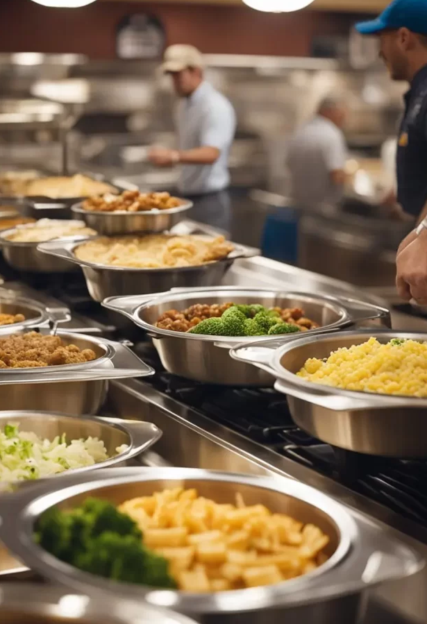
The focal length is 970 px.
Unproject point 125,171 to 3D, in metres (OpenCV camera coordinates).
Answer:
(-0.82, -1.30, 8.98)

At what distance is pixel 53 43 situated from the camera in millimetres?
9540

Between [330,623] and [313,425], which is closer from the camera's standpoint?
[330,623]

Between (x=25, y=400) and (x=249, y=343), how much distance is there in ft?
1.65

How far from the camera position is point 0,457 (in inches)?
68.5

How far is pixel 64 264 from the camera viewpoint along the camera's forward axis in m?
3.34

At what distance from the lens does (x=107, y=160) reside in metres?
9.12

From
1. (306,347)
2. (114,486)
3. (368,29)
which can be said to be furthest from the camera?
(368,29)

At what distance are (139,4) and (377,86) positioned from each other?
2.69 m

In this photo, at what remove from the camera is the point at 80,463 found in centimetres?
177

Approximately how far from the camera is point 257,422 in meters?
2.08

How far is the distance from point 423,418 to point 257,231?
157 inches

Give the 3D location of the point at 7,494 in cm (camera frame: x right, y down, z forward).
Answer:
(-29, 26, 139)

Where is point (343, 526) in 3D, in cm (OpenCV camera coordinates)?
(18, 30, 134)

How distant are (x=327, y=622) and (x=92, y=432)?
810 millimetres

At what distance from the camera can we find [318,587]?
1.16 m

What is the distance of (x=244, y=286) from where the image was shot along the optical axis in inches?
115

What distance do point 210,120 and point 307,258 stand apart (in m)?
1.27

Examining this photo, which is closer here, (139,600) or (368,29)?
(139,600)

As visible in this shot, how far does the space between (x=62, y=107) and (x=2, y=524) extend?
690 cm

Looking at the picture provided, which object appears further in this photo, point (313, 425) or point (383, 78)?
point (383, 78)

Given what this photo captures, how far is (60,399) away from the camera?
2.09 metres

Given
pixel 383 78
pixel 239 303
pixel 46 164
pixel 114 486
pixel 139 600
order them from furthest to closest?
1. pixel 383 78
2. pixel 46 164
3. pixel 239 303
4. pixel 114 486
5. pixel 139 600
